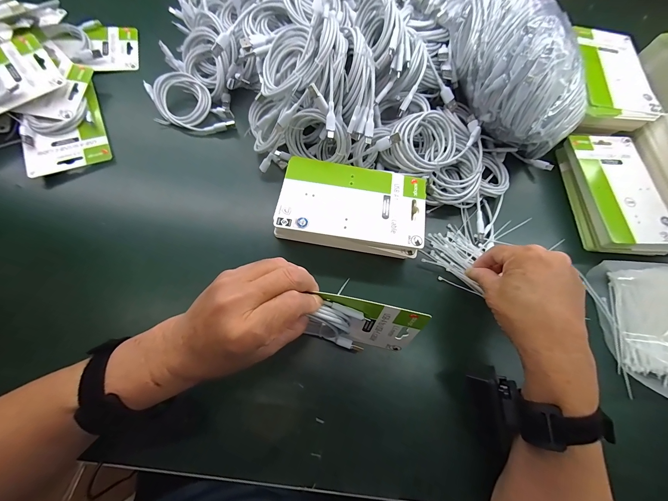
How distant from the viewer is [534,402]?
245 millimetres

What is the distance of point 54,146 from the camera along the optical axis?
39.5 cm

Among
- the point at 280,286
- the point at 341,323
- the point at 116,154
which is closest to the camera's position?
the point at 280,286

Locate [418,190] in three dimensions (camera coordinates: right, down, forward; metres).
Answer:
(0.108, -0.077, 0.363)

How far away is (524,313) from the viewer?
0.830 feet

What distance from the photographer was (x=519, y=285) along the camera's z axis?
10.29 inches

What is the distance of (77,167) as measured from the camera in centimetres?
39.5

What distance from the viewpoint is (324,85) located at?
1.097ft

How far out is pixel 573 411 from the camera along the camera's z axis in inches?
8.95

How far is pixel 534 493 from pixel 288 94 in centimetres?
47.5

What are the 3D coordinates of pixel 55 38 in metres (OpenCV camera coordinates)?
(-0.440, -0.335, 0.447)

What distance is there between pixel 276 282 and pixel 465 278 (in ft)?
0.852

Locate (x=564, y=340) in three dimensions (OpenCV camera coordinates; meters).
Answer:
(0.188, 0.073, 0.232)

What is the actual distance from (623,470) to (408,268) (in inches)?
14.81

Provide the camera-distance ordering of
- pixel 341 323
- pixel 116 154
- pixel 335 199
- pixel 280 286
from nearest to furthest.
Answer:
pixel 280 286 → pixel 341 323 → pixel 335 199 → pixel 116 154

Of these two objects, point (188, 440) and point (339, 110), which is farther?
point (339, 110)

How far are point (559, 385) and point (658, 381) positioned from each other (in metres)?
0.223

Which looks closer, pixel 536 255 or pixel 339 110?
pixel 536 255

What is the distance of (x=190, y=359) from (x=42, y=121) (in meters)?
0.447

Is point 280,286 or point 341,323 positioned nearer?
point 280,286

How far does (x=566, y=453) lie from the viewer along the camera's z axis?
9.06 inches

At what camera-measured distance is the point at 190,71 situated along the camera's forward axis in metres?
0.446

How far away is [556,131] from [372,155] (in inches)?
9.65
